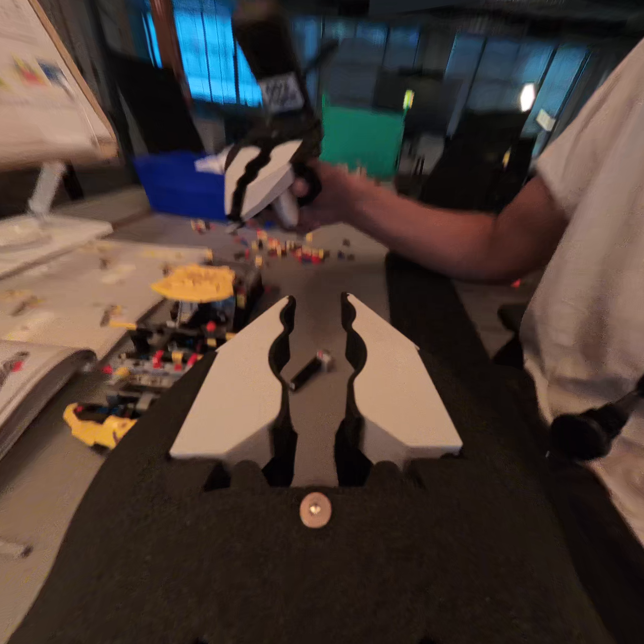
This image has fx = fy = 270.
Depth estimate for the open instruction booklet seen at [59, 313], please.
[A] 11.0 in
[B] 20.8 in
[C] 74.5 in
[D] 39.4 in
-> [A] 11.0 in
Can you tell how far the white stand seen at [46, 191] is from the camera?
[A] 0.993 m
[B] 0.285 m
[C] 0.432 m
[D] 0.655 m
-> [C] 0.432 m
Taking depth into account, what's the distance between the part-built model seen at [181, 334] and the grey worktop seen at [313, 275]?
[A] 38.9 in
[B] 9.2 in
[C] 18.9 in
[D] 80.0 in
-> [B] 9.2 in
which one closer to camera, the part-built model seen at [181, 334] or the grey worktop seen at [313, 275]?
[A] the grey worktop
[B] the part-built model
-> [B] the part-built model
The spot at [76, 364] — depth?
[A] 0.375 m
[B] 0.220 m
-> [B] 0.220 m
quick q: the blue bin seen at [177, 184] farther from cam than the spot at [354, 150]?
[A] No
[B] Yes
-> [A] No
